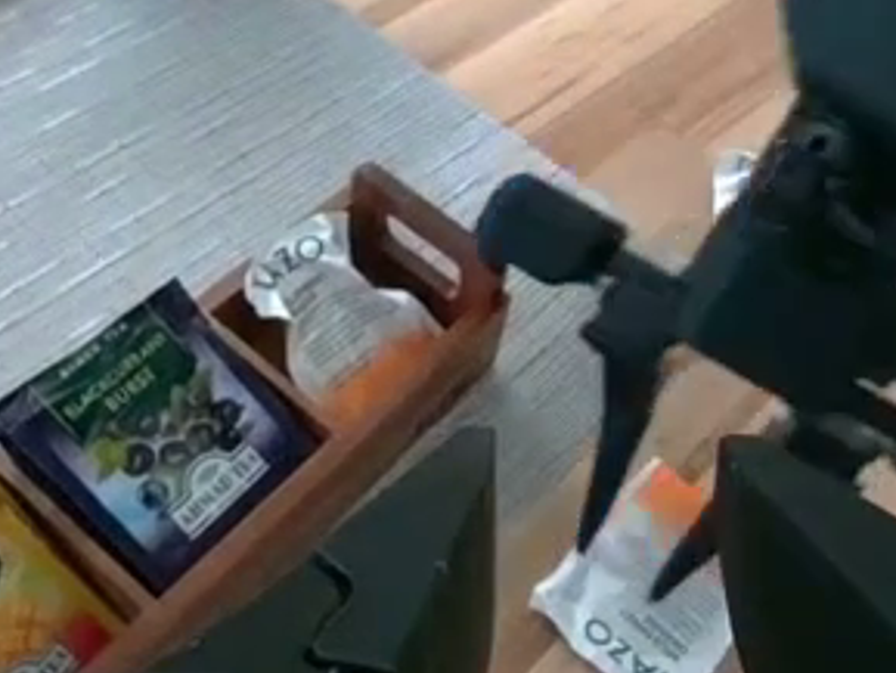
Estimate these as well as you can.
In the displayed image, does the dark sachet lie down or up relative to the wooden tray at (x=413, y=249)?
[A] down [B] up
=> A
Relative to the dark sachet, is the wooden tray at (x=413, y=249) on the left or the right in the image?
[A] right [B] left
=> A
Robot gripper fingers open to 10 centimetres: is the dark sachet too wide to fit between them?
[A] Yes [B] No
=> B
